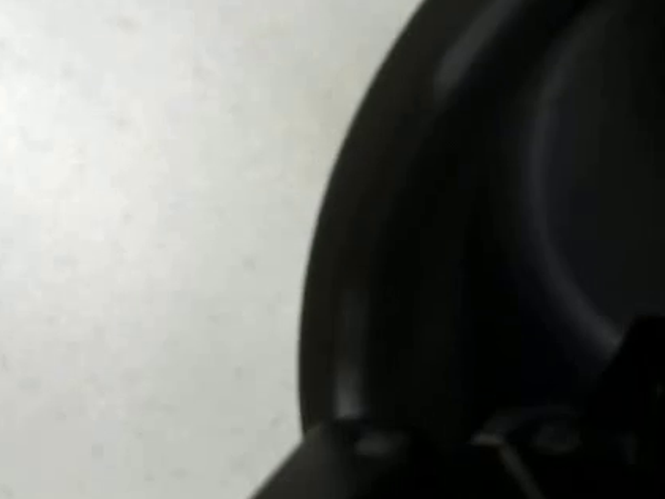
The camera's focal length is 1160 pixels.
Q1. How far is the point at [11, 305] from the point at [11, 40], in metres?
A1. ~0.072 metres

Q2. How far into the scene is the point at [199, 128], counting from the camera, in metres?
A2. Approximately 0.303 metres.

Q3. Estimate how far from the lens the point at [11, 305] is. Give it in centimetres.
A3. Maybe 33.2 centimetres.

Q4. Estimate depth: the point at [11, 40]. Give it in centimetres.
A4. About 30.6 centimetres from the camera.

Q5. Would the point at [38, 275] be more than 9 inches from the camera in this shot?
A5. yes

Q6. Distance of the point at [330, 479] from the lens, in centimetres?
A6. Estimated at 11.6 centimetres.

